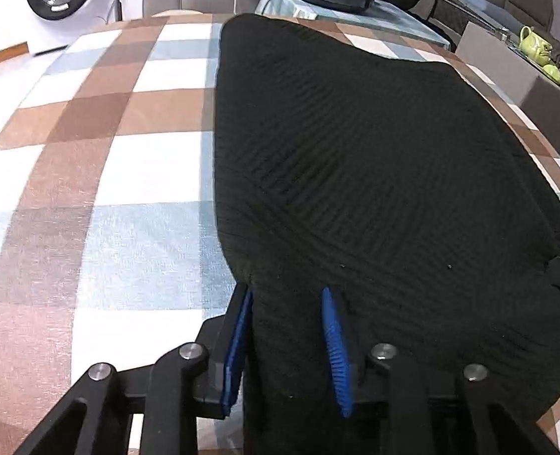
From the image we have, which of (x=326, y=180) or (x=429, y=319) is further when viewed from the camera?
(x=326, y=180)

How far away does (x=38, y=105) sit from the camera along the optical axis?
21.0 centimetres

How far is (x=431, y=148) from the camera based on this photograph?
19.3 centimetres

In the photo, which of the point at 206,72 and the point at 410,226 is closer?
the point at 410,226

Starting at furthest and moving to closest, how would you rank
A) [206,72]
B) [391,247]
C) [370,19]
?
[370,19] > [206,72] > [391,247]

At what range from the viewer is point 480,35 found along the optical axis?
2.148 feet

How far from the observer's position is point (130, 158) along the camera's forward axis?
18.3cm

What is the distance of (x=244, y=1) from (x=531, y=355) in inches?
65.12

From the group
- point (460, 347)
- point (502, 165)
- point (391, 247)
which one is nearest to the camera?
point (460, 347)

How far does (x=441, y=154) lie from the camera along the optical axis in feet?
0.631

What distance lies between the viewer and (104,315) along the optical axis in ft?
0.392

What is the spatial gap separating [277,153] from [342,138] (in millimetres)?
46

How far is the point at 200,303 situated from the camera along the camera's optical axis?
13.5cm

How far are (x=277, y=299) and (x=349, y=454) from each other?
0.062m

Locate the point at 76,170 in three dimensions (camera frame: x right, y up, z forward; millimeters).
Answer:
(-137, 37, 171)

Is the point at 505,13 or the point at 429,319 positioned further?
the point at 505,13

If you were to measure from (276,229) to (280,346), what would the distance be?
0.157ft

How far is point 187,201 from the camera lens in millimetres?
170

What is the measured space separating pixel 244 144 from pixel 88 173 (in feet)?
0.363

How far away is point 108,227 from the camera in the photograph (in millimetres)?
151

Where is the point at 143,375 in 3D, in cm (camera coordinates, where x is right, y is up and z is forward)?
(-3.5, -3.8, 6.7)

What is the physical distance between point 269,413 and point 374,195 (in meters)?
0.120

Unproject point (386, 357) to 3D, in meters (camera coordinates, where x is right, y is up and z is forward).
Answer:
(0.027, -0.034, 0.071)
